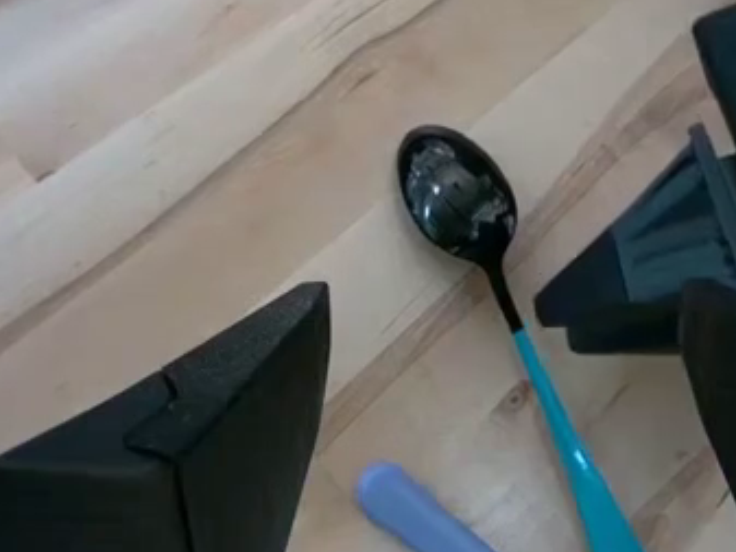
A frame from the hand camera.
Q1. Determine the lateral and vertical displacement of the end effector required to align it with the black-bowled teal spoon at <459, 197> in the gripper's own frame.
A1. Left by 0.4 cm, then down by 4.3 cm

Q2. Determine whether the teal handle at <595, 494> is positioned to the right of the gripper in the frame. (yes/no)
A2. Yes

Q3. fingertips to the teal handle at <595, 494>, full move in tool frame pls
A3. Right by 4.5 cm, then down by 13.8 cm, then forward by 10.7 cm

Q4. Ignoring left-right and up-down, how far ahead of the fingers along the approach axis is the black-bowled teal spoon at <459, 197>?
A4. 16.2 cm

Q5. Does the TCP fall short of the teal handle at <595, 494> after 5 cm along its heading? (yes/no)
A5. Yes

